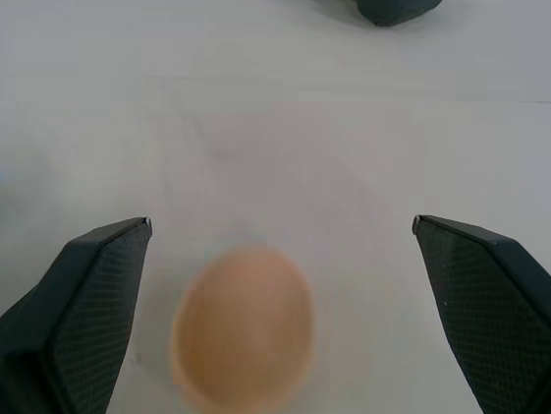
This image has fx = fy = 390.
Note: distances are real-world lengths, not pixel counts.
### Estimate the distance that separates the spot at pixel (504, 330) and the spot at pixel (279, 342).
6.6 centimeters.

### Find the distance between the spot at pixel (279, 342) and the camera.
11.7 centimeters.

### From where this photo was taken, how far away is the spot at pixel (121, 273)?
8.0 centimeters.

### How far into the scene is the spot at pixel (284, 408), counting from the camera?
10.4 centimeters.

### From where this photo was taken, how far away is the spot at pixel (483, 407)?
7.3 centimeters.

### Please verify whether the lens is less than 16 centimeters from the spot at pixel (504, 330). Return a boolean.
True

